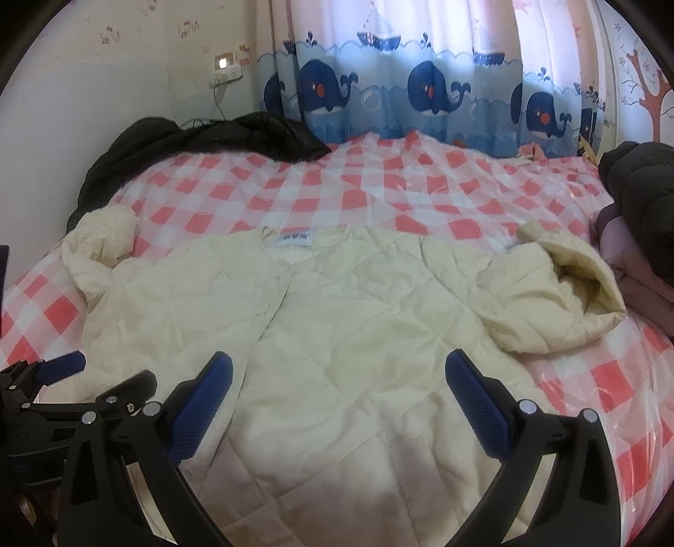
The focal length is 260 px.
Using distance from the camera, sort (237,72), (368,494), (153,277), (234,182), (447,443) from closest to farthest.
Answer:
(368,494)
(447,443)
(153,277)
(234,182)
(237,72)

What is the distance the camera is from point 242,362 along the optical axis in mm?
215

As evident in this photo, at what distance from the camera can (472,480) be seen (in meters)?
0.115

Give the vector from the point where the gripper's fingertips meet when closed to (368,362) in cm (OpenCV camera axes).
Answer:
(2.5, 3.8, 9.0)

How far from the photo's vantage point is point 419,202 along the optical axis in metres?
0.526

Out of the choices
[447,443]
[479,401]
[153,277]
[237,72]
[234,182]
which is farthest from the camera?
[237,72]

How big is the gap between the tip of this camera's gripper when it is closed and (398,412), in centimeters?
9.6

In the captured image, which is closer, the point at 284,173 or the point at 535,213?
the point at 535,213

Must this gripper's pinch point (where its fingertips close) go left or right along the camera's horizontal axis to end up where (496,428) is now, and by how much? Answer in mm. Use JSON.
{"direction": "right", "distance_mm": 48}

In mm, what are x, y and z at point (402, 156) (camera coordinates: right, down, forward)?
(189, -358, 683)

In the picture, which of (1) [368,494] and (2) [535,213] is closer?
(1) [368,494]

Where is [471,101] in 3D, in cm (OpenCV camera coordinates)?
(50.9, -67.6, 71.7)

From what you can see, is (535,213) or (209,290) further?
(535,213)

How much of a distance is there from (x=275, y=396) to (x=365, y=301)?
0.145 m

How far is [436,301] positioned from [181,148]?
79.8 centimetres

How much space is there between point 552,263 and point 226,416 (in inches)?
16.30

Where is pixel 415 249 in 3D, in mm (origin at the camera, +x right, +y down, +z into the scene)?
(117, -43, 379)

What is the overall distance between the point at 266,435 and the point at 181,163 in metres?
0.739

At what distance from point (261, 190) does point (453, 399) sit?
24.03 inches

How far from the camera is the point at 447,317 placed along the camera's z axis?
0.255 meters

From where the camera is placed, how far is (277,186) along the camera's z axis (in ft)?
2.048

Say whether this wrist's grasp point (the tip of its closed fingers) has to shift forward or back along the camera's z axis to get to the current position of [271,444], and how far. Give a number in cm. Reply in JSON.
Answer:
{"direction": "forward", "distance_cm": 2.4}

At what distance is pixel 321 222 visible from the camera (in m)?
0.498

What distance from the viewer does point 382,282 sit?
322 mm

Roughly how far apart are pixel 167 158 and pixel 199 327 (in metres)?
0.635

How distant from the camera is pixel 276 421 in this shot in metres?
0.171

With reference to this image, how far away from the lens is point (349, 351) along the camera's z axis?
228mm
